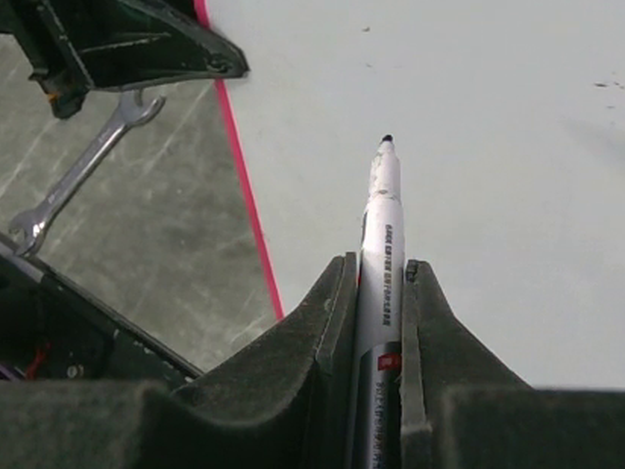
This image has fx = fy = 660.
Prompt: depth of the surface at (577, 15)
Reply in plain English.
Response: About 23.2 cm.

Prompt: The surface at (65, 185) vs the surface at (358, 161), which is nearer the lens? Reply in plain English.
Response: The surface at (358, 161), I think.

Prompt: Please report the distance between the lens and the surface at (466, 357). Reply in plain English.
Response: That's 8.7 cm.

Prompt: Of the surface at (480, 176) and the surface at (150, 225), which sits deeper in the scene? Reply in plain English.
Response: The surface at (150, 225) sits farther back.

